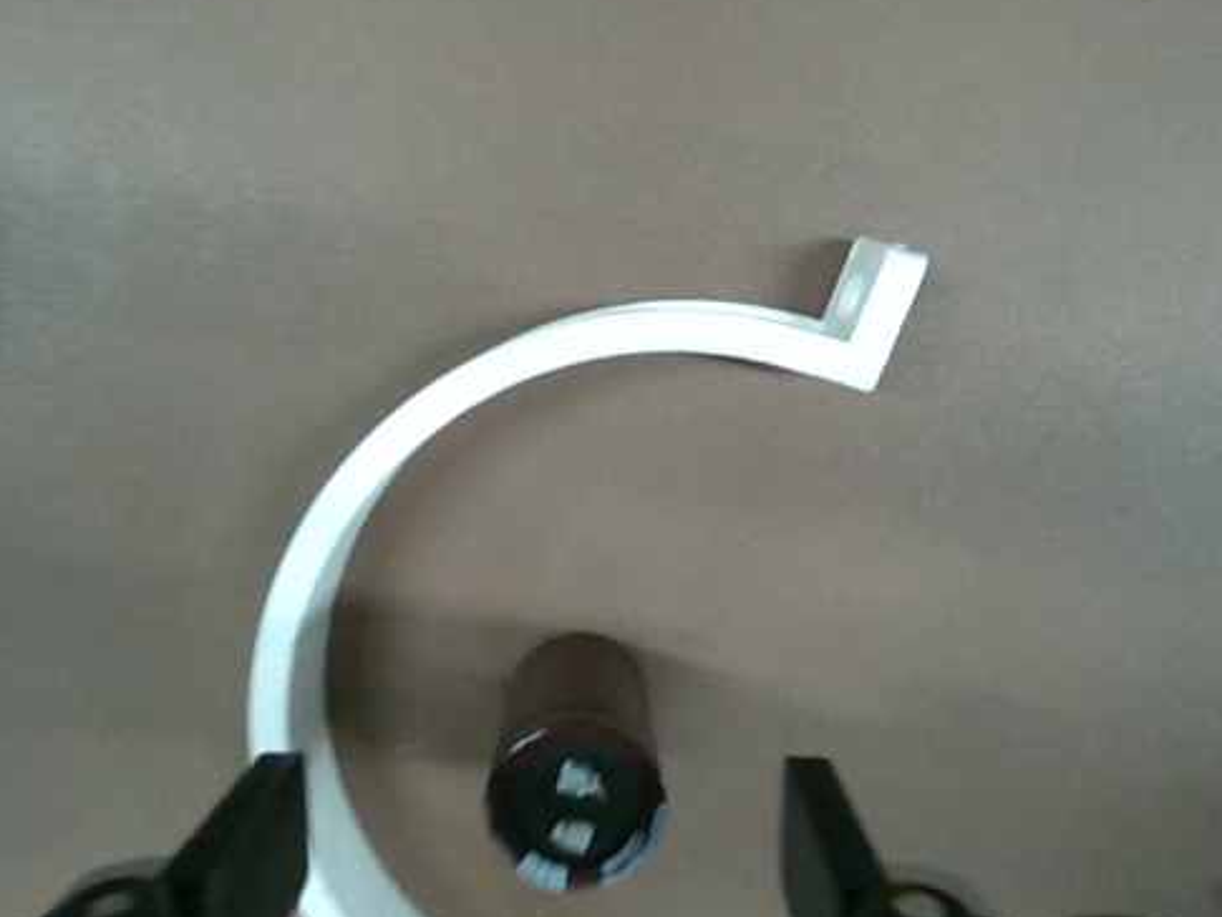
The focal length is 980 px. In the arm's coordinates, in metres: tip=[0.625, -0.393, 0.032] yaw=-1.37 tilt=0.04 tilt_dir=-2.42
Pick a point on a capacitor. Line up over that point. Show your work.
Capacitor: pixel (578, 769)
Spot straight below the gripper: (543, 825)
Error right in the image ≈ 0.006 m
Error up in the image ≈ 0.015 m
Image right, in the arm's axes = (cos(yaw), sin(yaw)) = (cos(-1.37), sin(-1.37)) = (0.199, -0.980)
Image up, in the arm's axes = (-sin(yaw), cos(yaw)) = (0.980, 0.199)
Move = error right × image right + error up × image up = 0.006 × (0.199, -0.980) + 0.015 × (0.980, 0.199) = (0.016, -0.003) m
New position = tip + move = (0.625, -0.393) + (0.016, -0.003) = (0.641, -0.396) m
Length of the move = √(0.016² + (-0.003)²) = 0.016 m
Lined up before the move (within 0.02 m)? 0.016 < 0.02, so yes
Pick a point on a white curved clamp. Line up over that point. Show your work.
White curved clamp: pixel (452, 409)
Spot straight below the gripper: (543, 825)
Error right in the image ≈ -0.014 m
Error up in the image ≈ 0.070 m
Image right, in the arm's axes = (cos(yaw), sin(yaw)) = (cos(-1.37), sin(-1.37)) = (0.199, -0.980)
Image up, in the arm's axes = (-sin(yaw), cos(yaw)) = (0.980, 0.199)
Move = error right × image right + error up × image up = -0.014 × (0.199, -0.980) + 0.070 × (0.980, 0.199) = (0.066, 0.028) m
New position = tip + move = (0.625, -0.393) + (0.066, 0.028) = (0.691, -0.365) m
Length of the move = √(0.066² + 0.028²) = 0.072 m
Lined up before the move (within 0.02 m)? 0.072 ≥ 0.02, so no
